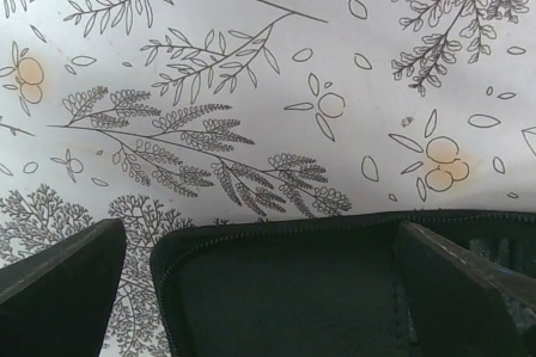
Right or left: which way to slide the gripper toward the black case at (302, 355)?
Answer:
Right!
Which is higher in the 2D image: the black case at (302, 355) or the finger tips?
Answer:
The finger tips.
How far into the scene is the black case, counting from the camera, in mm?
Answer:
Roughly 169 mm.
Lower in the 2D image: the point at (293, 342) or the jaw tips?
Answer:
The point at (293, 342).
